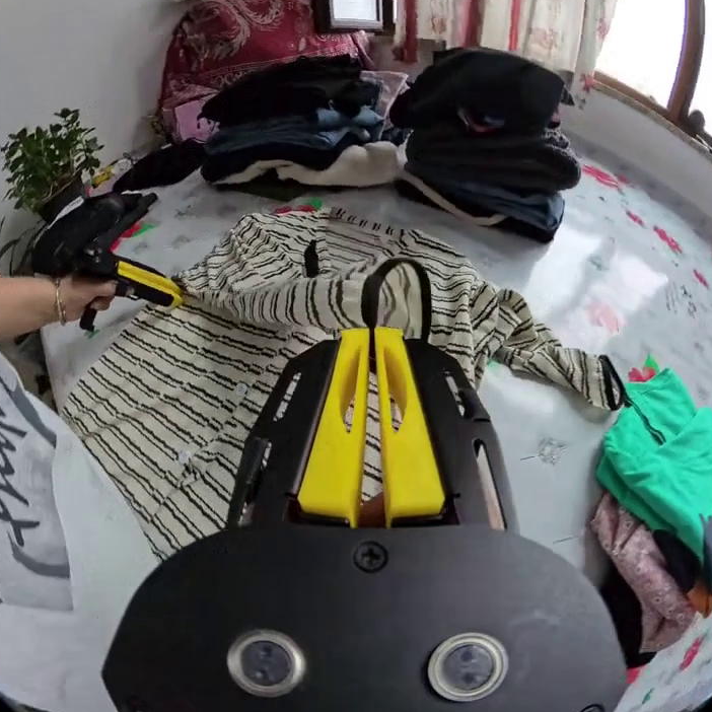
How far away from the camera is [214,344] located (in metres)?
0.354

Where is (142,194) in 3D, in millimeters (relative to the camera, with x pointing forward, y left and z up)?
(592, 611, 446)

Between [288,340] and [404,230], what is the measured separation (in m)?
0.276

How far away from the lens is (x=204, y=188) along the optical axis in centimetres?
61.4

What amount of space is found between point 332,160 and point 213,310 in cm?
40.7

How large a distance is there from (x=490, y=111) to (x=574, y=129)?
4.358 ft

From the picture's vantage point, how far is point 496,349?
1.039ft

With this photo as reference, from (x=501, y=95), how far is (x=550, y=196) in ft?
0.638

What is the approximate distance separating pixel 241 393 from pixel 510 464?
0.311 m

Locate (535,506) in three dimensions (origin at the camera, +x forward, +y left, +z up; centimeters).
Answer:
(24.6, -19.0, -16.4)

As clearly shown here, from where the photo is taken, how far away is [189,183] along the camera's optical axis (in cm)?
64.3

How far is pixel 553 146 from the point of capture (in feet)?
1.095

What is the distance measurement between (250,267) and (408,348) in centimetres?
37.4

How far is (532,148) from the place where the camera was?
34.9 centimetres

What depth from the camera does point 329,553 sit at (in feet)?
0.155

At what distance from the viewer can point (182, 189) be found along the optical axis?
2.063 ft

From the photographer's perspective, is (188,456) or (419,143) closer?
(188,456)

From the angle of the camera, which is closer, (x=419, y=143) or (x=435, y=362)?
(x=435, y=362)

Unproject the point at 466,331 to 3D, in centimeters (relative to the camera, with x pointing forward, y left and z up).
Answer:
(30.4, -12.3, 2.7)

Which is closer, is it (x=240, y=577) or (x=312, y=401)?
(x=240, y=577)

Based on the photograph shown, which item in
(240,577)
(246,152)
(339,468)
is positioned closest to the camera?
(240,577)

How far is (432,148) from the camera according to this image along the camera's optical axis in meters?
0.439

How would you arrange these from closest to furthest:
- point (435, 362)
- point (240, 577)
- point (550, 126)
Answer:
point (240, 577), point (435, 362), point (550, 126)
